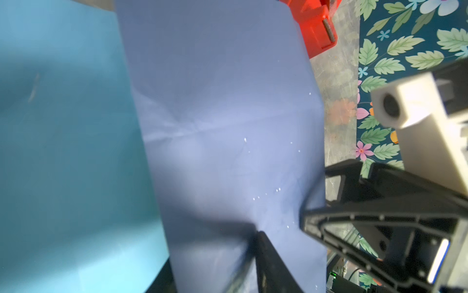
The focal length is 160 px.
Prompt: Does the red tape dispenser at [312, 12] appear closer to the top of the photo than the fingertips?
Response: yes

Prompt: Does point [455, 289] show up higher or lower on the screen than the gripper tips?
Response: lower

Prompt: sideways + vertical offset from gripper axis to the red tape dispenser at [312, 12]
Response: right: 9.8 cm, up: 13.0 cm

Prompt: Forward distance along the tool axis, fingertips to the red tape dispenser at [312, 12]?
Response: about 15.6 cm

